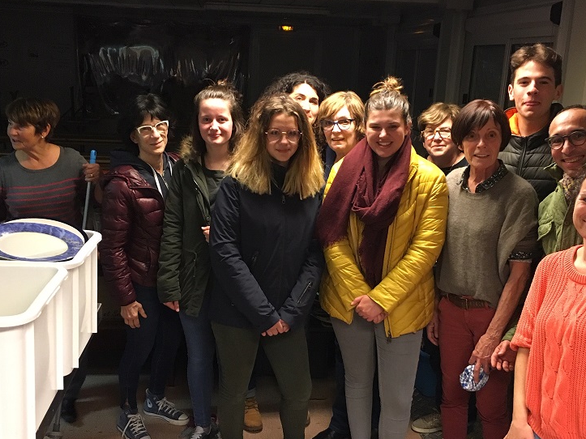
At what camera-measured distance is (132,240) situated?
237 centimetres

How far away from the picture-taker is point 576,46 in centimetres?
308

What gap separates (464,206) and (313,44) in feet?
15.4

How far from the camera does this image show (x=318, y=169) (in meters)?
2.11

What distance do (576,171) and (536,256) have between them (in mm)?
310

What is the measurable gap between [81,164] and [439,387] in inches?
73.1

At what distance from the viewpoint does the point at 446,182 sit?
6.83 ft

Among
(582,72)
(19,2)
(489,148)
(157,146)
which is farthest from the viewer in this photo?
(19,2)

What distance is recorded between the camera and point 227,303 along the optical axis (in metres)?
2.12

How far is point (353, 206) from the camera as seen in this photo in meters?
2.07

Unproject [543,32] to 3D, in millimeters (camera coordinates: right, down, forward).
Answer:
(1431, -1064, 3545)

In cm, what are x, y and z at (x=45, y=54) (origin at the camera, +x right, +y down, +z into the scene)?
(-243, -162, 604)

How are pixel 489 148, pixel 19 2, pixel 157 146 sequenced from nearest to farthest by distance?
1. pixel 489 148
2. pixel 157 146
3. pixel 19 2

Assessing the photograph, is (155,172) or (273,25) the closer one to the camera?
(155,172)

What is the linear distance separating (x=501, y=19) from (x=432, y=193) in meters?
2.51

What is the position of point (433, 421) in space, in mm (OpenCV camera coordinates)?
(647, 935, 2770)

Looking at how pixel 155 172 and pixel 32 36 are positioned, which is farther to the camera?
pixel 32 36

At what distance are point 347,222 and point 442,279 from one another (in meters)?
0.39

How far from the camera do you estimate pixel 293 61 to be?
6.41m

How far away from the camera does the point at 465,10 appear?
15.1 ft

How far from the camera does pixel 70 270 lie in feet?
4.36

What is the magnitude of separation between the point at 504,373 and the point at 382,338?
1.40 feet

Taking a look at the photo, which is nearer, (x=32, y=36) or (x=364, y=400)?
(x=364, y=400)
